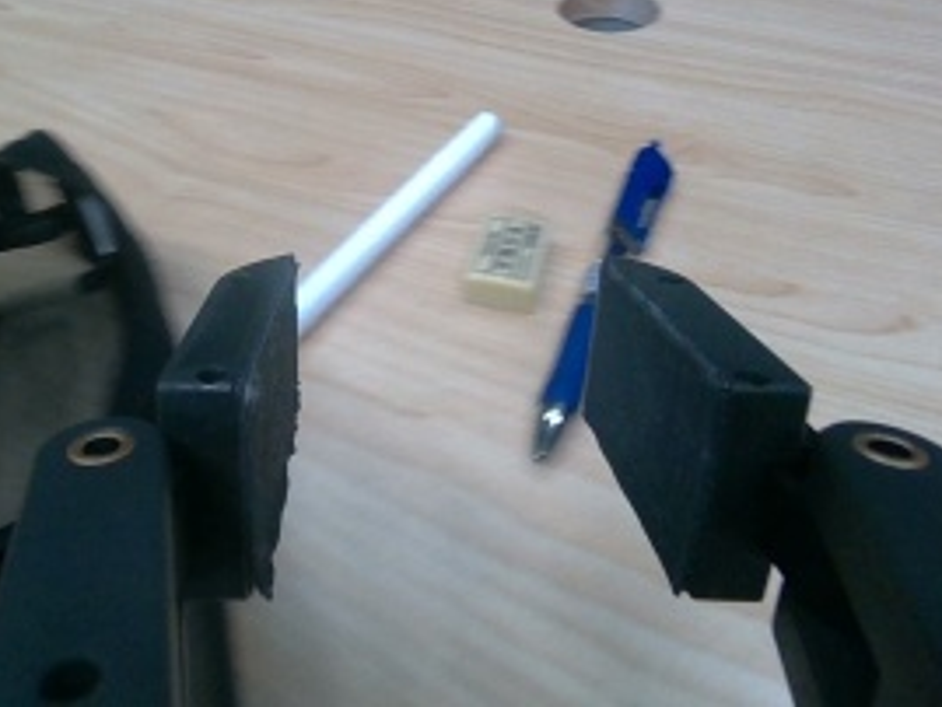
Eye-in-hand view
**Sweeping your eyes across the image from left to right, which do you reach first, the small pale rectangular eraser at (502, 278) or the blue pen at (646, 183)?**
the small pale rectangular eraser

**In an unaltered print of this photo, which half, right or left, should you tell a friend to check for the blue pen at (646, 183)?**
right

